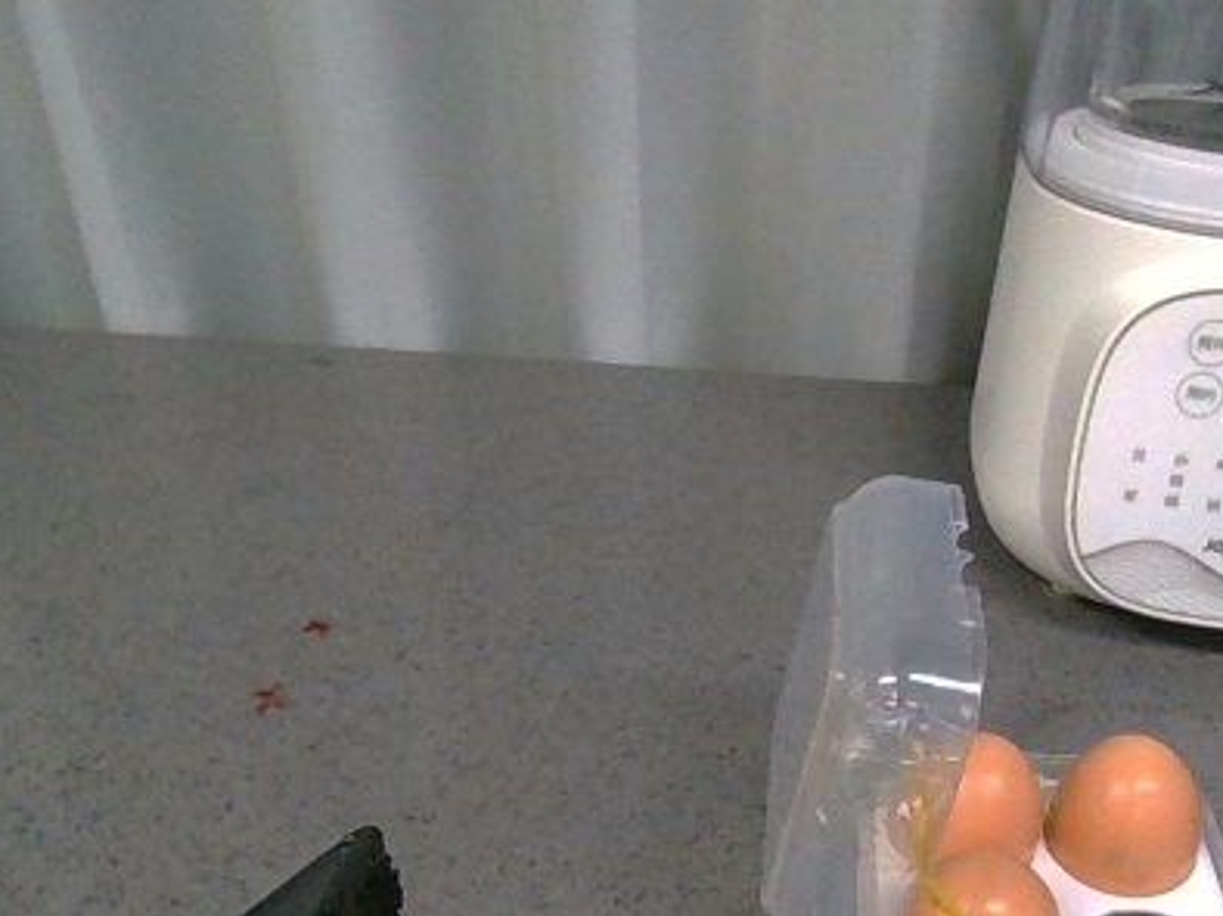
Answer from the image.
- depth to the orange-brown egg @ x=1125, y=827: 12.8 inches
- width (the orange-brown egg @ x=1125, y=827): 1.6 inches
